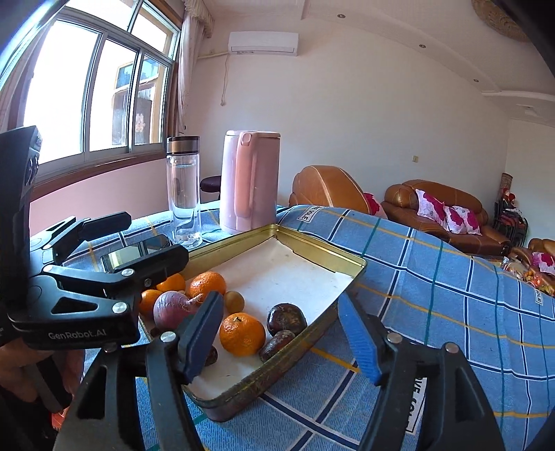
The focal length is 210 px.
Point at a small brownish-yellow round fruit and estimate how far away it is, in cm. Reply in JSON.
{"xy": [234, 301], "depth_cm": 24.0}
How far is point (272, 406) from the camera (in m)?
0.146
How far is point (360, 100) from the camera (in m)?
2.052
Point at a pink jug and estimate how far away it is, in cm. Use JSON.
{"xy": [251, 154], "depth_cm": 34.6}
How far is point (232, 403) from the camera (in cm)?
12.4
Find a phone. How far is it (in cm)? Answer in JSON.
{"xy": [153, 245], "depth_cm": 37.4}
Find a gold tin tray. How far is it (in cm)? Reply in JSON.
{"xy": [316, 251], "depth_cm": 36.0}
